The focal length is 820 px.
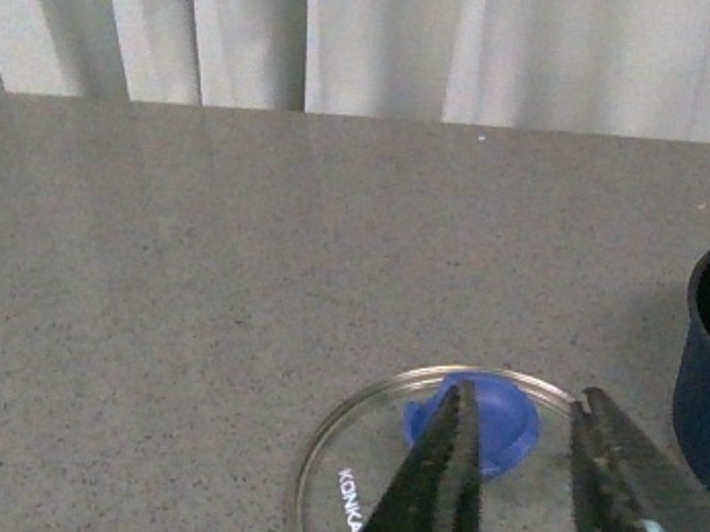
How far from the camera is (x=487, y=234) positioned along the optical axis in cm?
58.6

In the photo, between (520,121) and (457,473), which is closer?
(457,473)

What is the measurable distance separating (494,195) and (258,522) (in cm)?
34.2

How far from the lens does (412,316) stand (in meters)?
0.51

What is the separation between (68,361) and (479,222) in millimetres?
294

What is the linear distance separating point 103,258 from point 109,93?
302 millimetres

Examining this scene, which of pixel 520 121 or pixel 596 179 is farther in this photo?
pixel 520 121

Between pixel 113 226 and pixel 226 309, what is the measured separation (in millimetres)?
148

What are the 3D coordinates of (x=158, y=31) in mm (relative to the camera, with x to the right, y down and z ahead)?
(-172, -208, 738)

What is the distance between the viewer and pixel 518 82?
71.2 cm

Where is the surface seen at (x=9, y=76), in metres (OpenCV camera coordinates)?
(-0.329, -0.182, 0.813)

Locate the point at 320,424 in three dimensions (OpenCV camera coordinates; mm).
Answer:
(-17, 82, 429)

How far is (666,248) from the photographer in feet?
1.83

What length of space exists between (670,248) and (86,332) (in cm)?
39.0

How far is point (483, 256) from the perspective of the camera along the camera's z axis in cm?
56.3

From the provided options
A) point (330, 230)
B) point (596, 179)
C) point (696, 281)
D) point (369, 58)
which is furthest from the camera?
point (369, 58)

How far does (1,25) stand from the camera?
30.62 inches

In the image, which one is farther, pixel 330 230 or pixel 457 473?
pixel 330 230

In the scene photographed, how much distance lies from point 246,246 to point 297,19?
259 mm

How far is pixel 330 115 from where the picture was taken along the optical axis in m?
0.77

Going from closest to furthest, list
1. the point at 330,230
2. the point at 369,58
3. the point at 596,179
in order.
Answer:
the point at 330,230 → the point at 596,179 → the point at 369,58

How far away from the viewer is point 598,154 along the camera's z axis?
27.14 inches

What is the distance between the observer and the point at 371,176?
672mm
